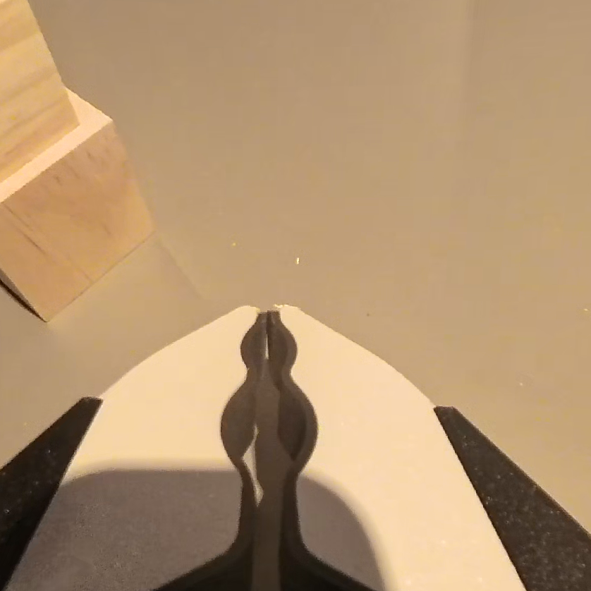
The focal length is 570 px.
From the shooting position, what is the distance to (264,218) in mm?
211

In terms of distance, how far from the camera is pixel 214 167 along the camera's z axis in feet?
0.735

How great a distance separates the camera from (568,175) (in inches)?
8.62

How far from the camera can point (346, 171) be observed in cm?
22.2
